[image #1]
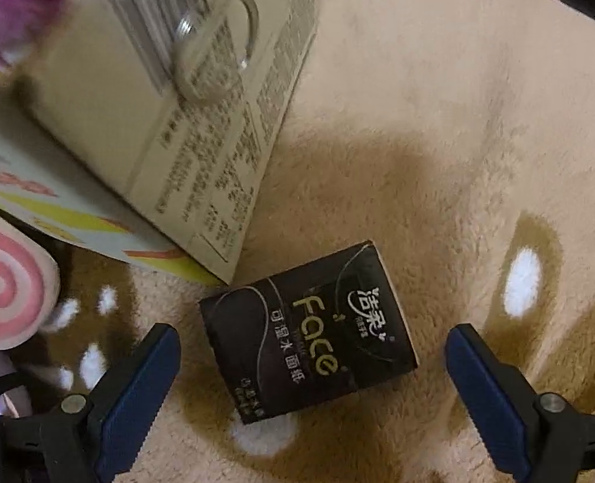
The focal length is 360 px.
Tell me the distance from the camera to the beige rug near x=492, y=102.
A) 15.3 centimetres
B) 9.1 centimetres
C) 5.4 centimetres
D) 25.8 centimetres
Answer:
A
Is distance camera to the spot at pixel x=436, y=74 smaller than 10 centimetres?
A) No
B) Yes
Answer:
A
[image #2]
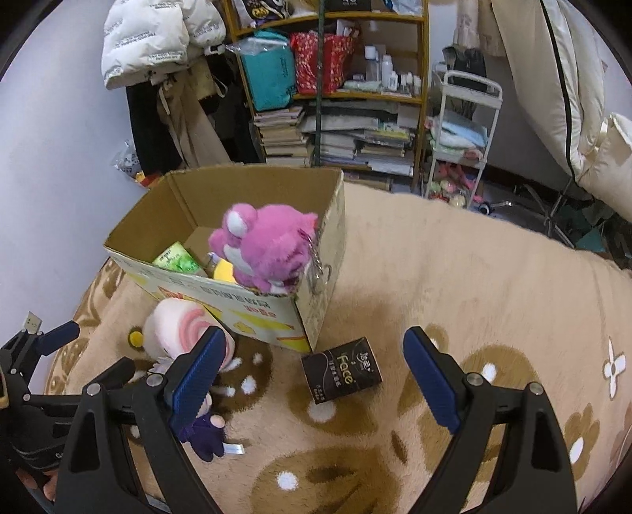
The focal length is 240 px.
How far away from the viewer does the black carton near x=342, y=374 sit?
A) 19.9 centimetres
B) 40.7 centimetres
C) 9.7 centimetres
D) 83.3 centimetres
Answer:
A
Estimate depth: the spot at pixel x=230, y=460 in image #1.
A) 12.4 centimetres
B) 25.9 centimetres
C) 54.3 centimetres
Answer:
A
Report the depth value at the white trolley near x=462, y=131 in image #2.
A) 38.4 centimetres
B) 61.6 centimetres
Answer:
B
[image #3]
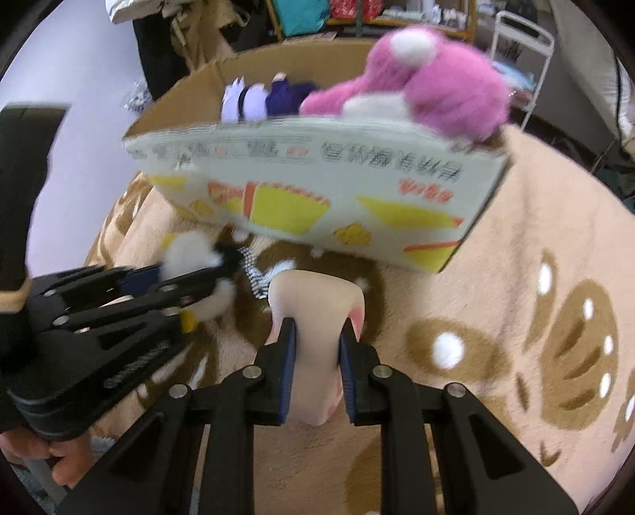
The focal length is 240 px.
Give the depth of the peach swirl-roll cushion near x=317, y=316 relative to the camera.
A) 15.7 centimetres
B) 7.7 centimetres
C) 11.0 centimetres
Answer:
C
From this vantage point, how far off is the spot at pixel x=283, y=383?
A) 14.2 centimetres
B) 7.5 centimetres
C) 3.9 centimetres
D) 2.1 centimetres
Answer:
B
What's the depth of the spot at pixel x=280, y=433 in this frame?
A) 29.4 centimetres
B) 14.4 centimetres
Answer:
B
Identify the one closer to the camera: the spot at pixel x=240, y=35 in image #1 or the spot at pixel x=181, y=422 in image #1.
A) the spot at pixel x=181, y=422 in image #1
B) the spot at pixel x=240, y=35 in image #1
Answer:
B
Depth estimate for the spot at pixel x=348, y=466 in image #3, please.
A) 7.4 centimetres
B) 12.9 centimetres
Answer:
B
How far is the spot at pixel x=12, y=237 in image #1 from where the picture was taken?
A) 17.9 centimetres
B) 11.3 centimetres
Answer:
B
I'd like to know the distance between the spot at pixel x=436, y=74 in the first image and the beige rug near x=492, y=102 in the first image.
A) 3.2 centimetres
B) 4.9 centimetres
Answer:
A
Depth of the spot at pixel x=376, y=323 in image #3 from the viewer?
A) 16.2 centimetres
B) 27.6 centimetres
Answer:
A
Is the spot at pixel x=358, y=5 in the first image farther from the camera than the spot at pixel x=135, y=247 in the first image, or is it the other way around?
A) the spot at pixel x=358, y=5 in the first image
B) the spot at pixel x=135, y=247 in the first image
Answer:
A
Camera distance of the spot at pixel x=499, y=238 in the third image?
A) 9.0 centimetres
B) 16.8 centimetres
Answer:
B
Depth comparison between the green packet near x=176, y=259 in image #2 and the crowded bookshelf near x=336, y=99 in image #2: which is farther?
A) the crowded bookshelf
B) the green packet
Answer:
A
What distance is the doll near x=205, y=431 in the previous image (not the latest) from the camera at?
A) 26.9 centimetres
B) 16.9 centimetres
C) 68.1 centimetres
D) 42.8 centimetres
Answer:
B
